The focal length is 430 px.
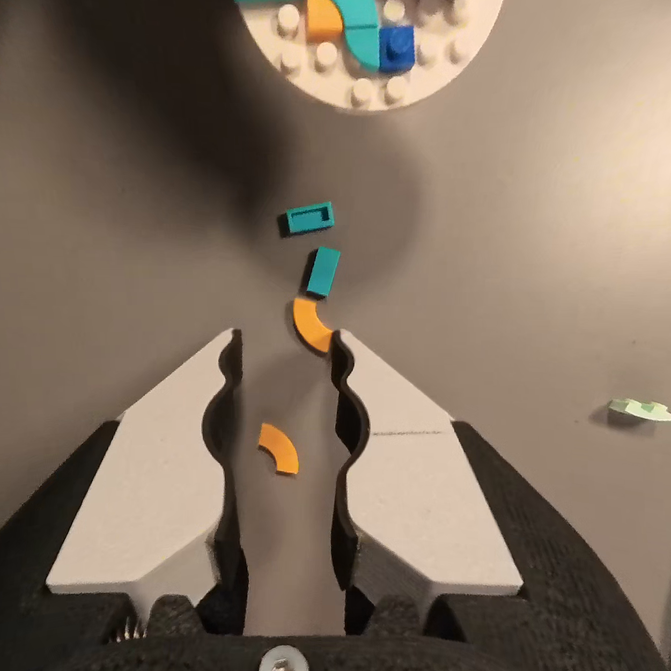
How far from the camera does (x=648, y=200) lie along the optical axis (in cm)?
16.8

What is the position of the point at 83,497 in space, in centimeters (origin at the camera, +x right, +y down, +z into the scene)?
(-4.5, 2.9, 7.0)

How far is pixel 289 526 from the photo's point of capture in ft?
0.51

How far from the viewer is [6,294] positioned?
14.6 centimetres

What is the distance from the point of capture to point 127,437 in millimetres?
84

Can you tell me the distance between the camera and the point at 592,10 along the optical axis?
16.7 cm

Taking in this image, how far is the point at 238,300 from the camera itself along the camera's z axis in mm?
154

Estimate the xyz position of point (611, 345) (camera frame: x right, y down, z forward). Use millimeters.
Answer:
(96, 5, 166)

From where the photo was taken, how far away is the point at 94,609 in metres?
0.05

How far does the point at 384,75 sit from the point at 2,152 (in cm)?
13.5

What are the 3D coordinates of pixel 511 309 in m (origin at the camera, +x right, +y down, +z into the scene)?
(0.060, -0.008, 0.163)

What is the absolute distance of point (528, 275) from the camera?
0.16 meters

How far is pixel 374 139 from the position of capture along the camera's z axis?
6.29 inches
